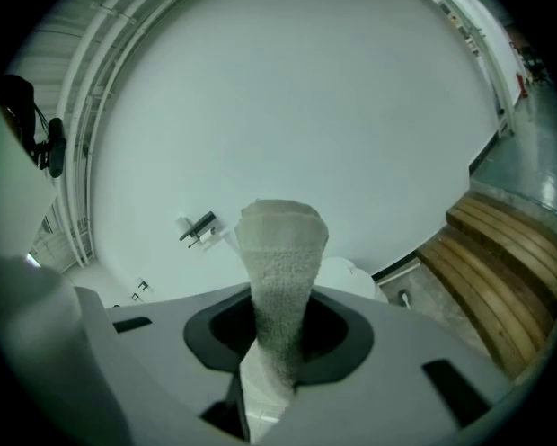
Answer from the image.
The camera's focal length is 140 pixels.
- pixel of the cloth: (280, 279)
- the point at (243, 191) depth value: 68.3 centimeters
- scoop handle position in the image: Can't see any scoop handle
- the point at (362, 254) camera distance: 75.4 centimeters
